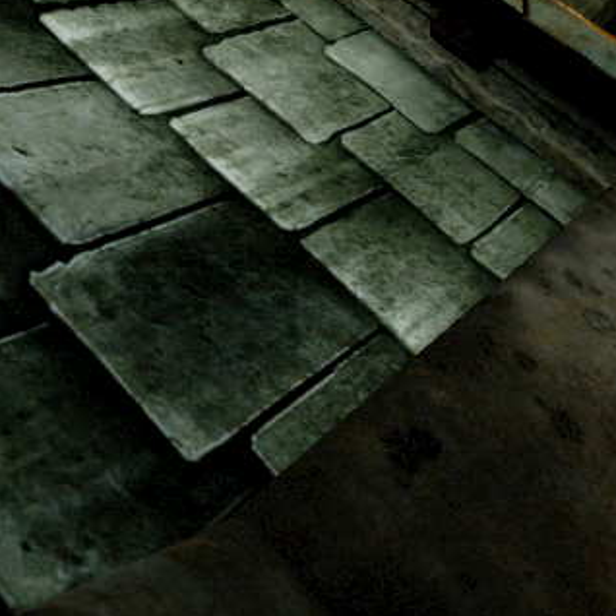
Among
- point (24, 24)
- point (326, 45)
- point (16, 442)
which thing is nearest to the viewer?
point (16, 442)

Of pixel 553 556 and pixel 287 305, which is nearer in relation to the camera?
pixel 553 556

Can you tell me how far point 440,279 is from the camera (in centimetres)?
150

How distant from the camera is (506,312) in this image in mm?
1280

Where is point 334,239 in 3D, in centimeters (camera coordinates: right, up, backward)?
(7, 17, -150)

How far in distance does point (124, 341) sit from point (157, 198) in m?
0.39

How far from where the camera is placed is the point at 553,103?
2.03 m

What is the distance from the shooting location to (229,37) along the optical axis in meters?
1.90

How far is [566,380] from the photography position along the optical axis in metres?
1.20

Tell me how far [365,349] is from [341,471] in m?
0.40

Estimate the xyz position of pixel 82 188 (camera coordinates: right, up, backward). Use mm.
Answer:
(-466, 265, -1423)

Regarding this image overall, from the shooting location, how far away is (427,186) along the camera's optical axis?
1.68m

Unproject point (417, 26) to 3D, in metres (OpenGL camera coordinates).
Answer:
(0.41, 1.08, -2.23)

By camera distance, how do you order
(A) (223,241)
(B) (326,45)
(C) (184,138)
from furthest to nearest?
(B) (326,45), (C) (184,138), (A) (223,241)

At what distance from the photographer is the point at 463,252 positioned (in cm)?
158

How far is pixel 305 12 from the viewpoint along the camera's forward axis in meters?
2.04

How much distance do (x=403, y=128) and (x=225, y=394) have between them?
1.01 m

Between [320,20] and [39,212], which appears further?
[320,20]

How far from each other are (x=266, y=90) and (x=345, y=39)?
0.42 metres

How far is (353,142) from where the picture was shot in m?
1.72

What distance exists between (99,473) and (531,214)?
49.6 inches

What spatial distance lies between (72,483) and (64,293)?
1.21 feet

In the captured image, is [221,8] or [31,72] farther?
[221,8]
